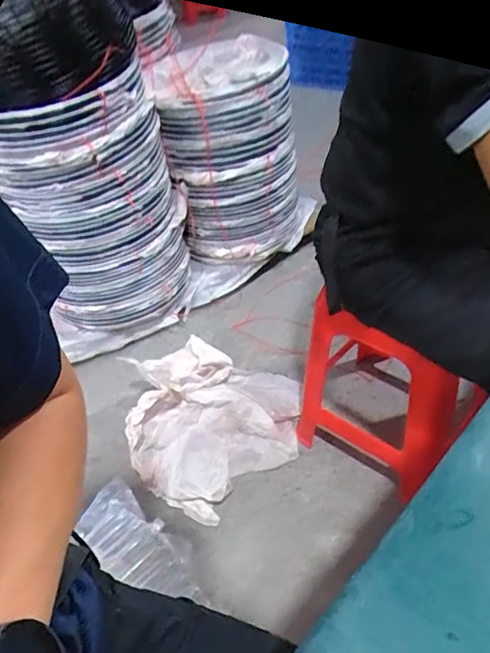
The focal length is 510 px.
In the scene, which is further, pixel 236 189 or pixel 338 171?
pixel 236 189

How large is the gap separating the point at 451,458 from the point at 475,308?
38.3 cm

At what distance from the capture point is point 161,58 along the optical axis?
58.20 inches

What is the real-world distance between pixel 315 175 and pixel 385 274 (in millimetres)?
1283

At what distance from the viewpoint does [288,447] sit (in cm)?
122.6

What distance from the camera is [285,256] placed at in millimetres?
1831

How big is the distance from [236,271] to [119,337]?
1.398 ft

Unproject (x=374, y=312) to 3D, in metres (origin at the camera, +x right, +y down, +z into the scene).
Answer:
(0.206, -0.022, 0.812)

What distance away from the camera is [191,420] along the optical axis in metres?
1.288

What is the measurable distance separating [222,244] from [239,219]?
3.77 inches

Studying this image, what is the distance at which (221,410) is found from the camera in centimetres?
126.1

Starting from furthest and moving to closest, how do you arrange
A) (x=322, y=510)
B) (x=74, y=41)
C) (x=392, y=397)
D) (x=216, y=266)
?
1. (x=216, y=266)
2. (x=392, y=397)
3. (x=322, y=510)
4. (x=74, y=41)

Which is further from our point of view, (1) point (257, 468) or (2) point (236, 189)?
(2) point (236, 189)

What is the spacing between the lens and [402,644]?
0.284 m

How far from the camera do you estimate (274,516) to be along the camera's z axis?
115.3cm

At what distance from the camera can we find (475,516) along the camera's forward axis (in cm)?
32.9

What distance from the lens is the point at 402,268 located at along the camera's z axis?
29.60 inches

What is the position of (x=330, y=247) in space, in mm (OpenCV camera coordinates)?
(141, -131, 836)

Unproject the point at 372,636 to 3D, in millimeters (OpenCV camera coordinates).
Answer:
(72, 176, 289)

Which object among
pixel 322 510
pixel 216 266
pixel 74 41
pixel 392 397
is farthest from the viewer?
pixel 216 266

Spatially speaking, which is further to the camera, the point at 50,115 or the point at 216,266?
the point at 216,266

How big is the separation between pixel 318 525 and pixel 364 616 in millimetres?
883

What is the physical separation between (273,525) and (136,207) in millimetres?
820
